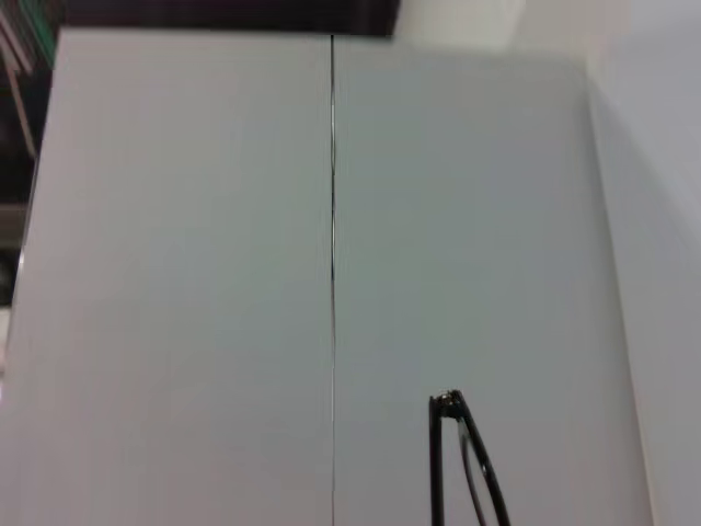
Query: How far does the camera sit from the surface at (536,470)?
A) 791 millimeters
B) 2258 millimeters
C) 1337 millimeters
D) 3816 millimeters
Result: A
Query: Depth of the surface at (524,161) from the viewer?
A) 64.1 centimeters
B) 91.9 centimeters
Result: B
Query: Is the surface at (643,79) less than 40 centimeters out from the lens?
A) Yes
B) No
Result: B
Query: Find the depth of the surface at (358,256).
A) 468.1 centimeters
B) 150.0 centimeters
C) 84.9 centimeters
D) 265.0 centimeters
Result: C
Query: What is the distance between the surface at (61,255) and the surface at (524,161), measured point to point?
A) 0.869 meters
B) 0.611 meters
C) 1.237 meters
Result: B
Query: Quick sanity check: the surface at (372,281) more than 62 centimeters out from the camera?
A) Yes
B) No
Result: A
